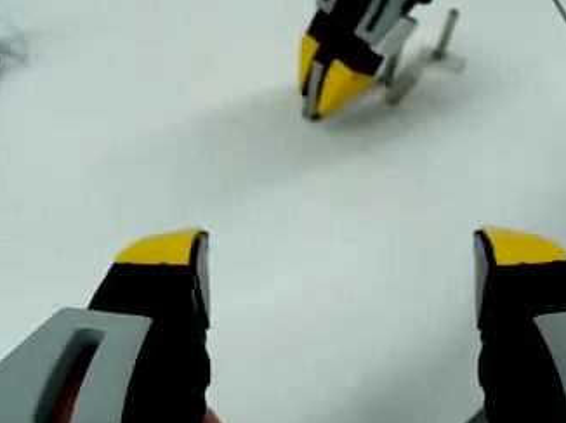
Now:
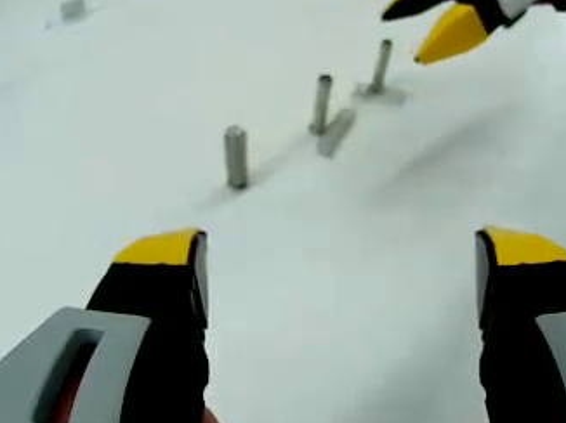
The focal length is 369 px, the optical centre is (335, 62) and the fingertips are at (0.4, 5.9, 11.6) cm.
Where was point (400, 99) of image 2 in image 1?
[460, 67]
